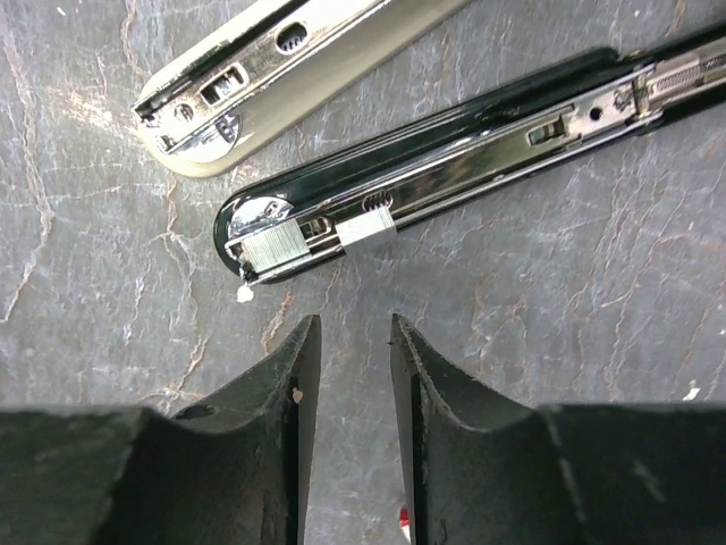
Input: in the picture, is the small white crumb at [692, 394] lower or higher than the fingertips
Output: lower
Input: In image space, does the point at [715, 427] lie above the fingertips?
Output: no
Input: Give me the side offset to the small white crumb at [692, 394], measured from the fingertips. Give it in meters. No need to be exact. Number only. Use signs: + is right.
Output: 0.15
